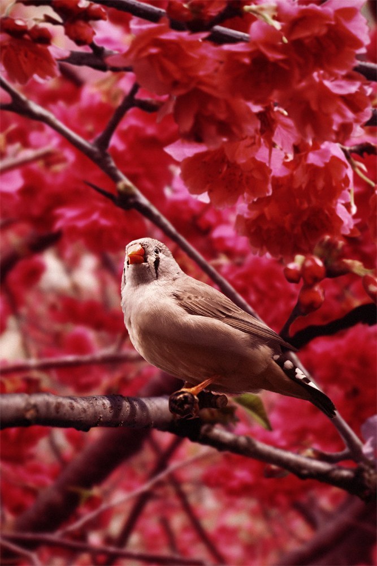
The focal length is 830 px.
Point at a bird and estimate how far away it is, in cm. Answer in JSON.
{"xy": [204, 333], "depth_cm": 29.8}
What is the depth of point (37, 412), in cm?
24.3
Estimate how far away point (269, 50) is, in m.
0.255
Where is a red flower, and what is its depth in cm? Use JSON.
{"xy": [301, 205], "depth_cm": 31.7}
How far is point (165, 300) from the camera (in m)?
0.301
